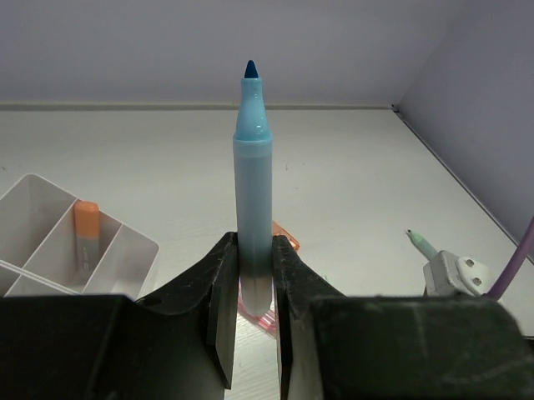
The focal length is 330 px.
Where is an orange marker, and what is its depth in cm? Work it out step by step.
Location: (86, 210)
Edge pixels: (76, 239), (98, 239)
Span in the image = 98 - 76 = 22 px
Real span ≈ 2.3 cm
Depth = focal length * real span / span in the image = 330 * 2.3 / 22 = 34.5 cm
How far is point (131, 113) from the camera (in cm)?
62.8
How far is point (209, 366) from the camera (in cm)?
6.3
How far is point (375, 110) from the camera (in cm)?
92.9
